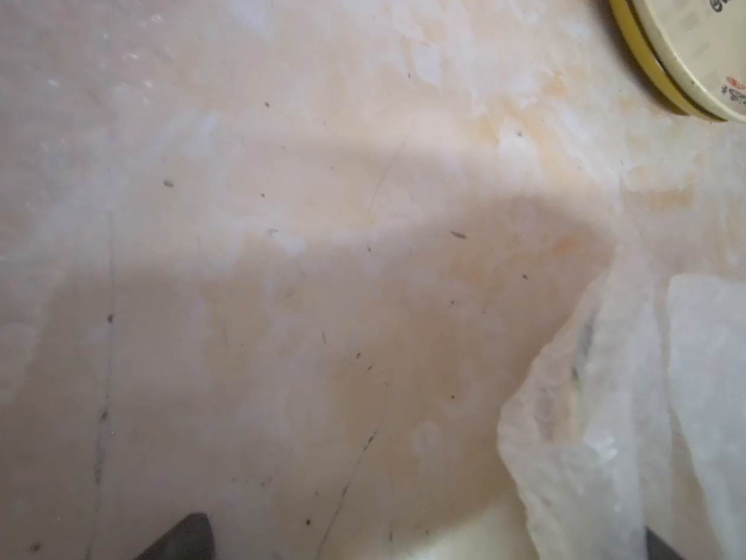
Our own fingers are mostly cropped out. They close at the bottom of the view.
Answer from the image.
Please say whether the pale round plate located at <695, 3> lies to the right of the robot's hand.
Yes
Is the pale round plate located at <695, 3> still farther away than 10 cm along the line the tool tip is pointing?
Yes
